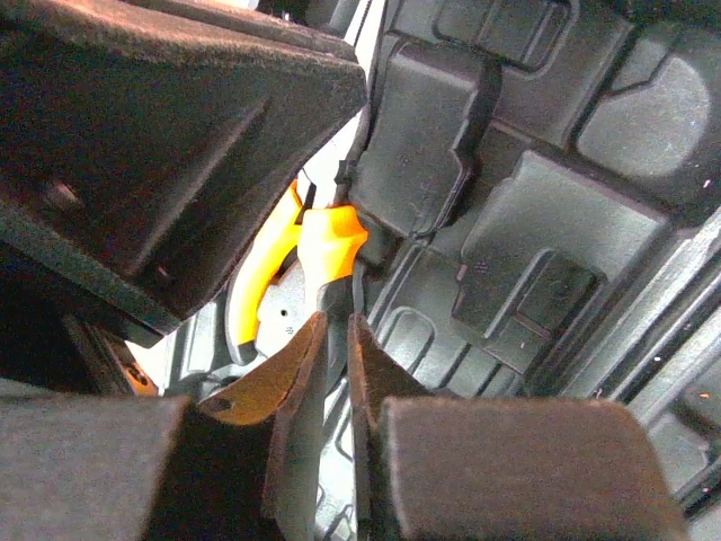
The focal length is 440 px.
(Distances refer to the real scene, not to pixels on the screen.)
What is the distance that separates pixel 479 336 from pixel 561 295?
1.02 inches

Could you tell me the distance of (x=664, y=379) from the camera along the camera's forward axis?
10.5 centimetres

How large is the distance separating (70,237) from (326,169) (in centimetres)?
8.2

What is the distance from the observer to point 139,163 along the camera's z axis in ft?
0.265

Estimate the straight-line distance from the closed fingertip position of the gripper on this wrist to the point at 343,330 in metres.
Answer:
0.012

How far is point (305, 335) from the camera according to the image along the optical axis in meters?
0.120

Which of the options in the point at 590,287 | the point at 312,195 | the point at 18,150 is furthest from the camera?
the point at 312,195

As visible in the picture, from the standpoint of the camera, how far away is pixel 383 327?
0.546 ft

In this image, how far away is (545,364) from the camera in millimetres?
125

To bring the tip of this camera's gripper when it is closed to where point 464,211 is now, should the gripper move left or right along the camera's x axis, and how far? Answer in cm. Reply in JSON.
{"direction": "right", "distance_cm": 4.0}

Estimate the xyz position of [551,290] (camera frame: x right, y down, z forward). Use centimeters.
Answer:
(5.3, 0.6, 12.0)

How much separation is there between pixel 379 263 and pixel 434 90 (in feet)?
0.201

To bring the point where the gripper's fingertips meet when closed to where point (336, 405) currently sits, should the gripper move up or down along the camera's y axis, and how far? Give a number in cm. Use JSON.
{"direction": "down", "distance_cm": 3.7}

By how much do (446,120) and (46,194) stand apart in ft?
0.312

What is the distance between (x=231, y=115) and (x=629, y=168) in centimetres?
10.4

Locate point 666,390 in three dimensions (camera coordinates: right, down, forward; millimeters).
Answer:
(75, 30, 105)

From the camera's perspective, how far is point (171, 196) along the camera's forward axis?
3.37 inches

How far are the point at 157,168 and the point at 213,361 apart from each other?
12.5cm

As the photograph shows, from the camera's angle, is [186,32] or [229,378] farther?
[229,378]

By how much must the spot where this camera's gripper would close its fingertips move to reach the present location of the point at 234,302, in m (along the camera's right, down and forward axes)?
(-0.042, -0.006, 0.023)

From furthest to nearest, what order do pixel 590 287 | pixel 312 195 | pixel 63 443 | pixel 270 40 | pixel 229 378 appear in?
pixel 229 378
pixel 312 195
pixel 590 287
pixel 270 40
pixel 63 443

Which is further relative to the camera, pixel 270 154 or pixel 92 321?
pixel 270 154

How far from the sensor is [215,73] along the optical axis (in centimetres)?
8.1

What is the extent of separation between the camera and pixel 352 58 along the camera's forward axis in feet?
0.372

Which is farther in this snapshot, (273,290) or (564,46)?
(273,290)

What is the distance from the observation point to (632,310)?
0.106 metres

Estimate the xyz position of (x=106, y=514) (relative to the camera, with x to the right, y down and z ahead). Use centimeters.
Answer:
(-1.7, 1.6, 2.9)
